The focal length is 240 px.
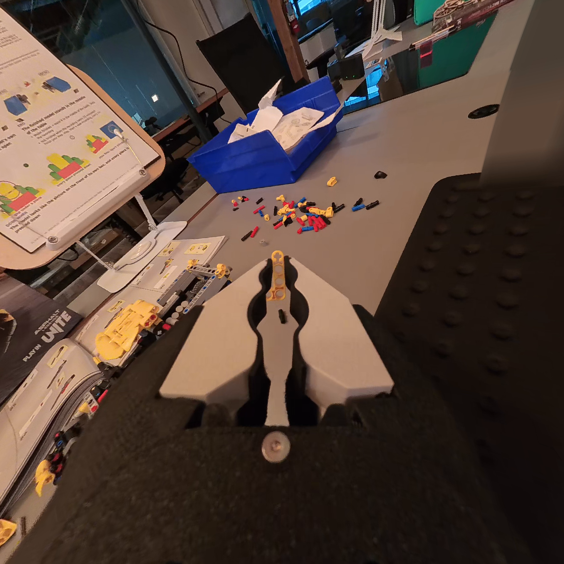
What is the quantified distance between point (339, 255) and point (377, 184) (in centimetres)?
13.6

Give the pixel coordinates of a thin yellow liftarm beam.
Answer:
[277, 276]

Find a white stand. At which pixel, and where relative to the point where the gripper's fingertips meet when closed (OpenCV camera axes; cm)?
[97, 204], offset (-32.3, -12.1, 26.2)

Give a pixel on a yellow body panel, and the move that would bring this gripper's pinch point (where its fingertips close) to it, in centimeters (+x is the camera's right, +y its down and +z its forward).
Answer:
(125,329), offset (-15.5, 6.1, 8.1)

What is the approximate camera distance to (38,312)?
1.357 feet

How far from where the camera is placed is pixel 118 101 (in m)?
3.38

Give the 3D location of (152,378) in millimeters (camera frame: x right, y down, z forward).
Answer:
(-37, 27, 67)

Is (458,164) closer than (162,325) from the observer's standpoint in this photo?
No

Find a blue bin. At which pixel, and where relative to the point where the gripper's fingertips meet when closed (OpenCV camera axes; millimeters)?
(268, 146), offset (-23, -215, 248)

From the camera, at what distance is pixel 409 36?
0.86 m

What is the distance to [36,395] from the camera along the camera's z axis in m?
0.33

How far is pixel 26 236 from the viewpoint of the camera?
14.84 inches

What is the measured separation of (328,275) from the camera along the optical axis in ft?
0.83

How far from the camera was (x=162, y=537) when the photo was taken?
0.04m

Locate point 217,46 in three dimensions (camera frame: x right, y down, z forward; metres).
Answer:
(-0.305, -1.118, 1.123)

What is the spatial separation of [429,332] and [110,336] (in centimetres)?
28.1

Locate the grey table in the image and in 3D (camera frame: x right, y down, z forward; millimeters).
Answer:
[397, 146], at (179, -211, 369)

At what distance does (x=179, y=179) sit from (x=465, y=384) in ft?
9.11

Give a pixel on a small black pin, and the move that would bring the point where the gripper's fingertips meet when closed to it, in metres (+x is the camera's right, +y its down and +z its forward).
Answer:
(282,315), offset (0.000, 0.048, 0.085)

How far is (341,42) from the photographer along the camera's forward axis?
14.723 ft

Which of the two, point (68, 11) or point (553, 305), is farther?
point (68, 11)

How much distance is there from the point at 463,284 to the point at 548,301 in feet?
0.13

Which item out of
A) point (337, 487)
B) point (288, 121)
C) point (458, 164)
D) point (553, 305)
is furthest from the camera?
point (288, 121)
